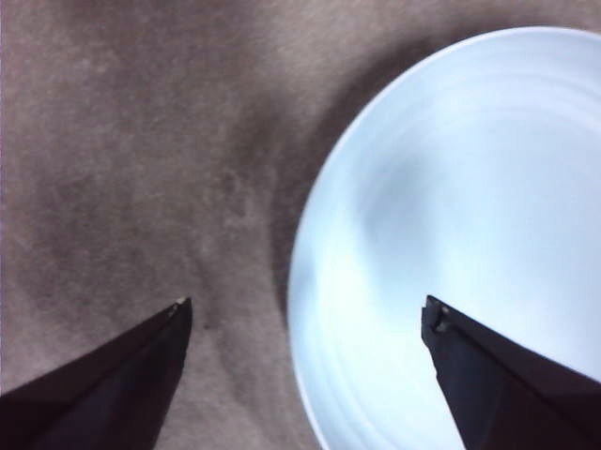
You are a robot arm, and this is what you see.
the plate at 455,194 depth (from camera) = 18 cm
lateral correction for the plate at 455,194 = right
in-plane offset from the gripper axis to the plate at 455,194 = right 6 cm / up 2 cm
